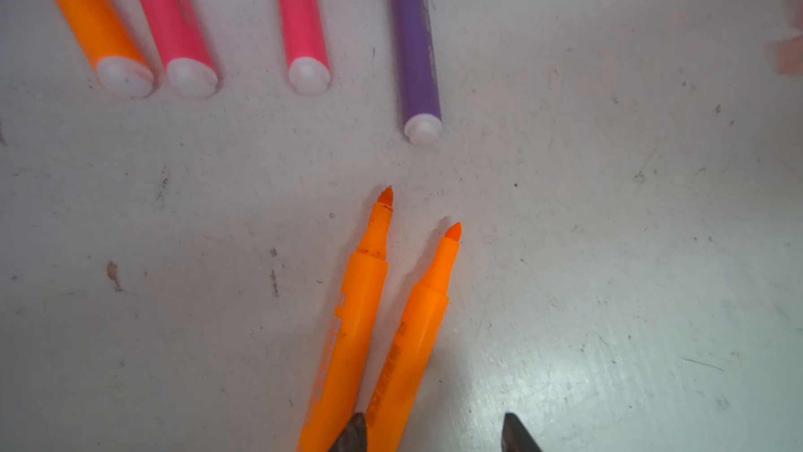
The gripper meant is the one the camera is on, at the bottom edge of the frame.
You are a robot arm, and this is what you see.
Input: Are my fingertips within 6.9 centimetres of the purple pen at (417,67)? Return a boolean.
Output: False
